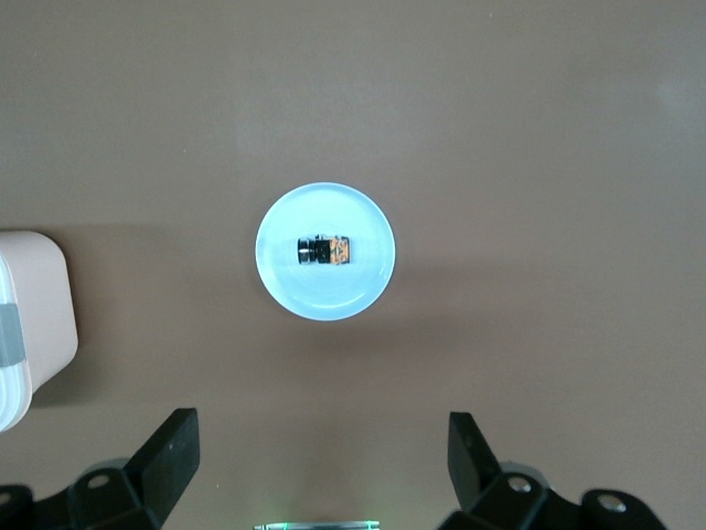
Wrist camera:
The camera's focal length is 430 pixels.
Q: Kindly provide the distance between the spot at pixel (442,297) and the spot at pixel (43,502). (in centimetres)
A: 53.4
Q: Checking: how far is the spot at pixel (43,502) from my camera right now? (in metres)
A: 0.104
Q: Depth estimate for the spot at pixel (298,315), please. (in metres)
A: 0.583
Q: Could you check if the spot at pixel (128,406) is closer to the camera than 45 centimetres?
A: No
